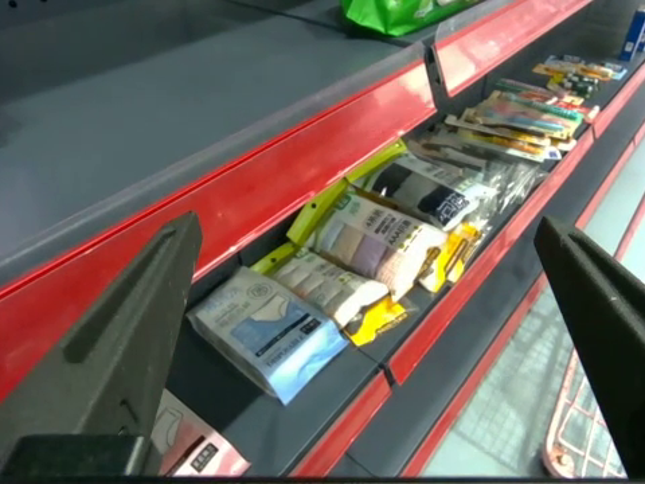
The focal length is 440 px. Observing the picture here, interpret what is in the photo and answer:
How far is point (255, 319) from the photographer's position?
0.625 m

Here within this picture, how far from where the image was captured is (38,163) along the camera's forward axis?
0.223 metres

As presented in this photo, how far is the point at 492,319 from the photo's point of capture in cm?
112.4

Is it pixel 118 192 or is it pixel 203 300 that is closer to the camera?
pixel 118 192

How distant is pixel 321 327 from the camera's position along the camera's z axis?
60.9cm

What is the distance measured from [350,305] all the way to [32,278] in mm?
495

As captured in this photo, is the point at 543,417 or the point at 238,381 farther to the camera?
the point at 543,417

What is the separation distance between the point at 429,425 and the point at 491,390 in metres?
0.268

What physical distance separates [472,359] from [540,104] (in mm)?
662

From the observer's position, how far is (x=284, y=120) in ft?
0.794

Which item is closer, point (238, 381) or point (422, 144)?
point (238, 381)

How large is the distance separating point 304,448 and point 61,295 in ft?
1.410

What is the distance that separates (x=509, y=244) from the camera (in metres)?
0.817

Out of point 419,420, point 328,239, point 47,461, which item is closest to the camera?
point 47,461

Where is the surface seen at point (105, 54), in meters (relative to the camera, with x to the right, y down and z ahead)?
(-0.161, -0.139, 0.337)

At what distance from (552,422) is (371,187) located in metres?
0.653

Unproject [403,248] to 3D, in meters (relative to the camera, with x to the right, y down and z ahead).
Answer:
(0.124, 0.010, 0.677)

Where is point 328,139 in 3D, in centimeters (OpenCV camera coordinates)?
(0.4, -6.0, 26.1)

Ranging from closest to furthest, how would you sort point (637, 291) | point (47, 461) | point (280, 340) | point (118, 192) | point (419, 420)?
point (47, 461) < point (637, 291) < point (118, 192) < point (280, 340) < point (419, 420)

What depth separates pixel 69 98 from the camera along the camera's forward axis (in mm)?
280

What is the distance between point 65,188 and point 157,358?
13.9 cm

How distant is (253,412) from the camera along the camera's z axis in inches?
22.31

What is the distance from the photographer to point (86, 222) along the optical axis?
186mm
